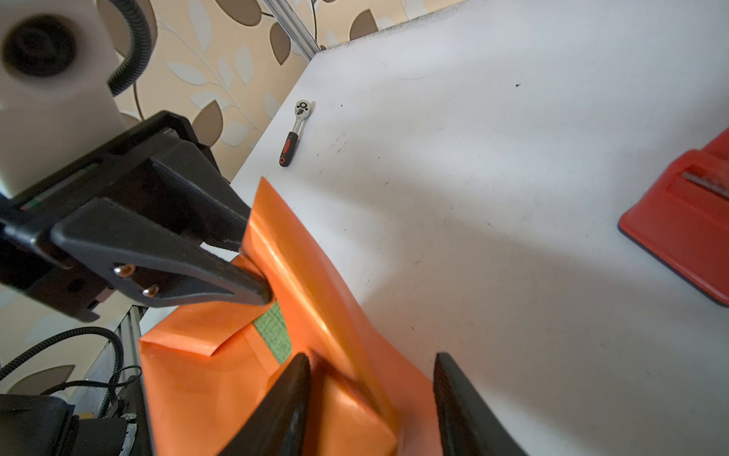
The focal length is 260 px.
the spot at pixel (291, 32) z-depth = 26 in
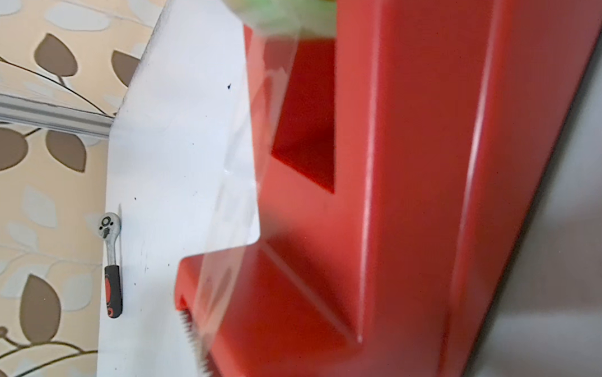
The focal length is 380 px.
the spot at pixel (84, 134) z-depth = 31 in
